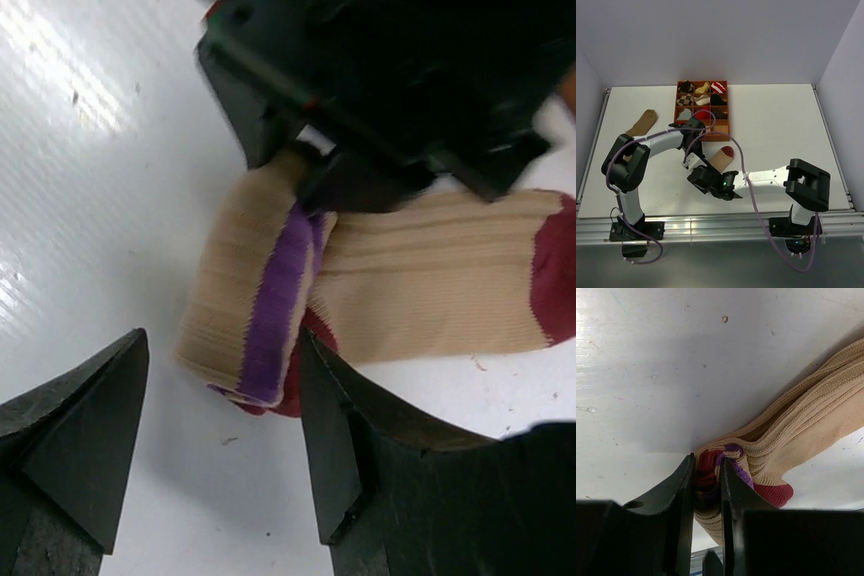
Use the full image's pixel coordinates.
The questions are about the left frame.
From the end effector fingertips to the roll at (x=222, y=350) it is 8mm.
